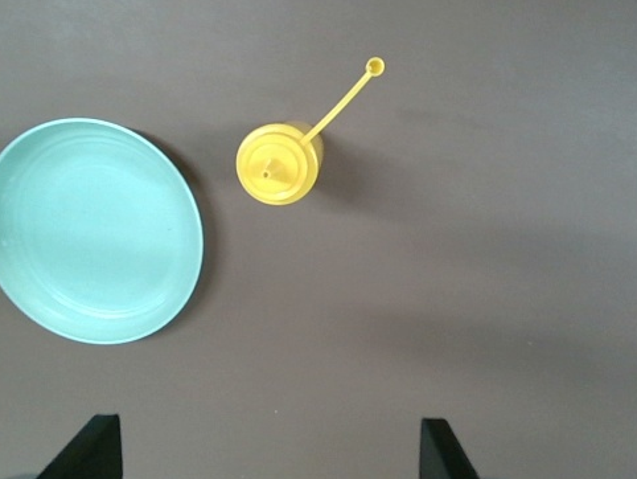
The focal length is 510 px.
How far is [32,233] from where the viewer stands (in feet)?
1.484

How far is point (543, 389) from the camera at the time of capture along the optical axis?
46.3cm

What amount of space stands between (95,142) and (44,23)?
0.107 meters

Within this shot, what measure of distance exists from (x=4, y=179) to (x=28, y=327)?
0.478ft

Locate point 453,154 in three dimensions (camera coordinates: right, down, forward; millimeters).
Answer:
(111, -70, 422)

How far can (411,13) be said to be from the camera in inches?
15.82

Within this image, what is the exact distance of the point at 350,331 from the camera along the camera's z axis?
46.3 cm

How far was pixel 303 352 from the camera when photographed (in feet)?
1.544

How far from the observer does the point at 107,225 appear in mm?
448

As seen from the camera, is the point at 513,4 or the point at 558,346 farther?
the point at 558,346

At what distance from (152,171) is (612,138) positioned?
378mm

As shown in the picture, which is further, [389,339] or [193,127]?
[389,339]

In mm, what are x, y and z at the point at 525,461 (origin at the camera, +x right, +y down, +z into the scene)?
(194, 208, 480)

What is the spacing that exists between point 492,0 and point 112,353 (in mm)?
451

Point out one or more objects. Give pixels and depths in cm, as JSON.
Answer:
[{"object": "green plate", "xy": [90, 230], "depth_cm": 45.0}]

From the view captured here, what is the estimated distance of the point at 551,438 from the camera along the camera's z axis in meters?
0.473

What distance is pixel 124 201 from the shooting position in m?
0.441
